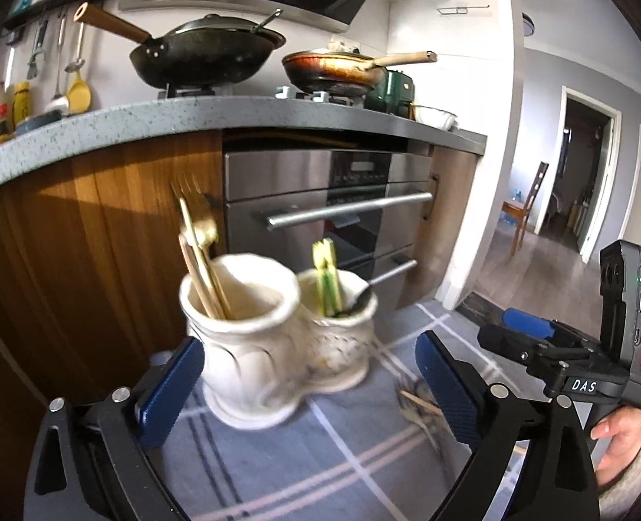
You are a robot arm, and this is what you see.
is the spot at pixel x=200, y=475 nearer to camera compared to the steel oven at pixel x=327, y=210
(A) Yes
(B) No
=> (A) Yes
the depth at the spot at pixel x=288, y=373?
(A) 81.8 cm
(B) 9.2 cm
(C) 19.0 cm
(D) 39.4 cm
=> (C) 19.0 cm
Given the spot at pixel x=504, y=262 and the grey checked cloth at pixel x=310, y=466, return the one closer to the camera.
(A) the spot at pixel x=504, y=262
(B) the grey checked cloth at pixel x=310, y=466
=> (B) the grey checked cloth at pixel x=310, y=466
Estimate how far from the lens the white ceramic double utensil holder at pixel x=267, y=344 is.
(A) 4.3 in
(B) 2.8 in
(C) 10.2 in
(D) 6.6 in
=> (D) 6.6 in
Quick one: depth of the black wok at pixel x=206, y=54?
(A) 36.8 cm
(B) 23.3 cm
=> (A) 36.8 cm
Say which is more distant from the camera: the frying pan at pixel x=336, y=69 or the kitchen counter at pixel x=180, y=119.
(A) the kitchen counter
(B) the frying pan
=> (B) the frying pan
